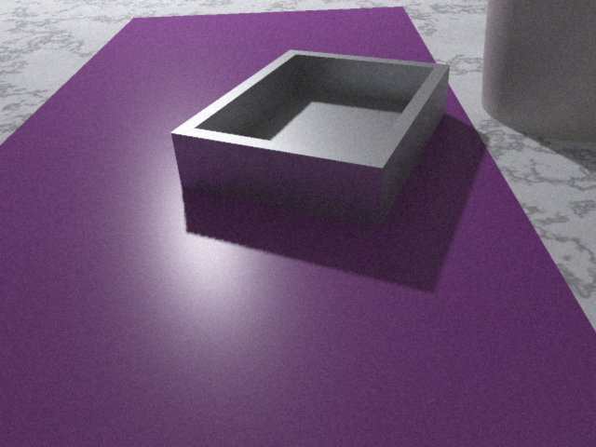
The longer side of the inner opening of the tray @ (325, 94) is 0.114 m.
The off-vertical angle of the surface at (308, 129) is 90 degrees.
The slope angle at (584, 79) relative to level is 86 degrees.
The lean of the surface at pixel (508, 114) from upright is 6 degrees.
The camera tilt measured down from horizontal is 34 degrees.
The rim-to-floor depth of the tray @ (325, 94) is 0.021 m.
